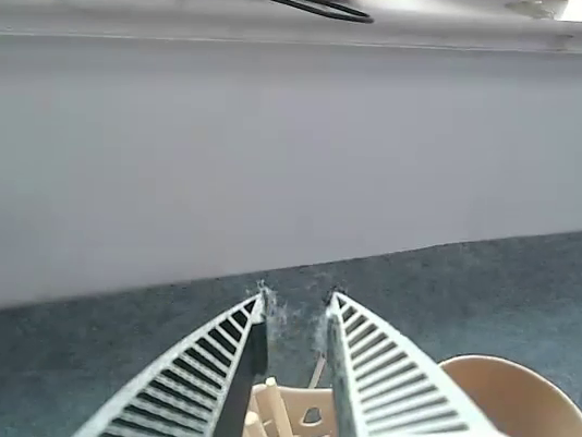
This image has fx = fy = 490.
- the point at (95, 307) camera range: 45.5cm
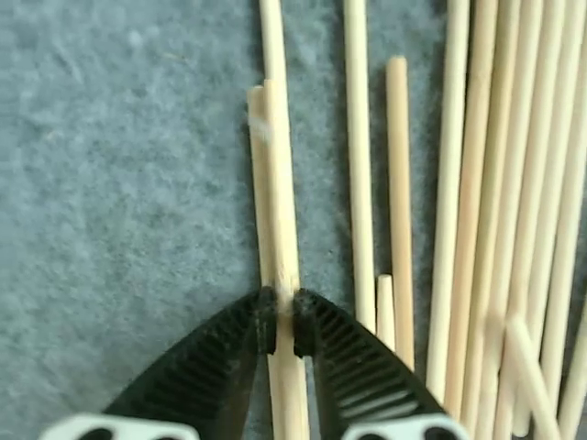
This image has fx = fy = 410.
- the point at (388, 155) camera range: 11.9cm
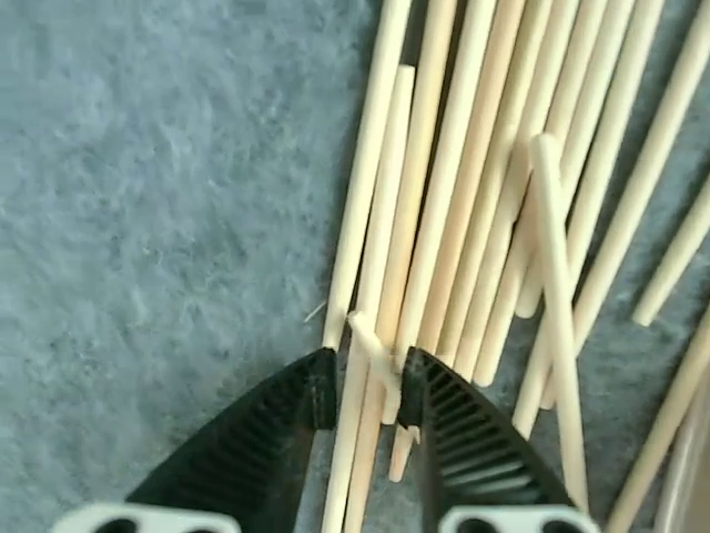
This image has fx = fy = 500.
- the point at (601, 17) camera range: 11.1cm
